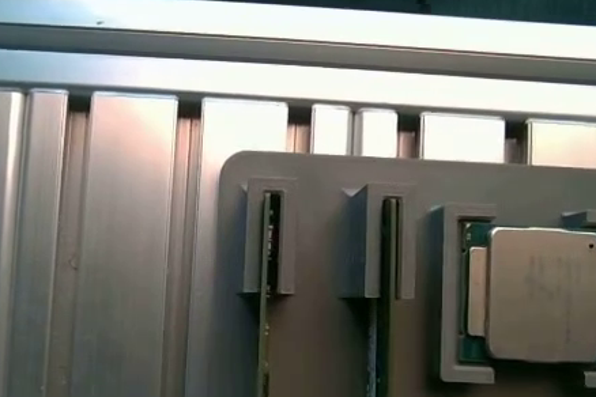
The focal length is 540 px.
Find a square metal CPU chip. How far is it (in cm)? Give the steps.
Position in the image: (544, 278)
Edges: (543, 362), (547, 229)
Size in pixels = √((547 − 543)² + (362 − 229)²) = 133 px
Physical size ≈ 4.3 cm
Depth = focal length × physical size ÷ size in pixels = 540 × 4.3 ÷ 133 = 17.5 cm
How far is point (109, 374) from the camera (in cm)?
18.6
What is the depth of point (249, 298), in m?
0.184
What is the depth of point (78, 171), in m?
0.194
